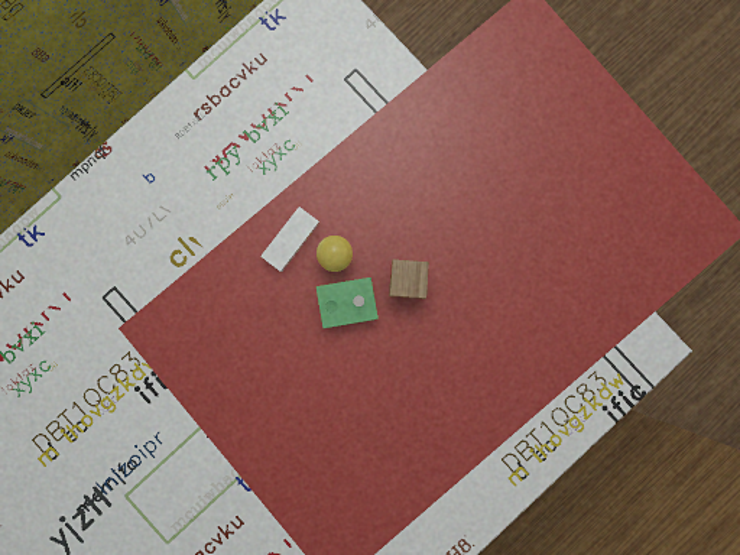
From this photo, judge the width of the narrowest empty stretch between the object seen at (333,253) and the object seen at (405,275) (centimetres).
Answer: 4.4
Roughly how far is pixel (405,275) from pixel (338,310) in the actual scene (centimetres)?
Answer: 8.3
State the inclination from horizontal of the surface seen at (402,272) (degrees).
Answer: 0
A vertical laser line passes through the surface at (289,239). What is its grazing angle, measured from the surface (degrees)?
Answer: 90
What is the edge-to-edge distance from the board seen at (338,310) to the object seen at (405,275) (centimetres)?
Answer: 1.6
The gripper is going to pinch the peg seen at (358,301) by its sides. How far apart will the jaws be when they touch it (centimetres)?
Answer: 1.2
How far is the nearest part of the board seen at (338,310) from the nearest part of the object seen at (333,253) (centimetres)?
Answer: 1.2
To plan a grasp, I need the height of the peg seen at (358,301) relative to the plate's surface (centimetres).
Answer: 0.9
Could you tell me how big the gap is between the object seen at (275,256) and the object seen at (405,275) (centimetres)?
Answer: 9.2
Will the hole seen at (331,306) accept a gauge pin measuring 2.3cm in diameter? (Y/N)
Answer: N
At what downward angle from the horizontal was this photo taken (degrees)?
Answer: 87
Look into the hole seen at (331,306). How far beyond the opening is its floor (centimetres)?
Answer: 0.5
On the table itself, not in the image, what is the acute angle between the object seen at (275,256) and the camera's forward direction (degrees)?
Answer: 37
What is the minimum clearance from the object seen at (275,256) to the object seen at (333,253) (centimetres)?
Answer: 1.7
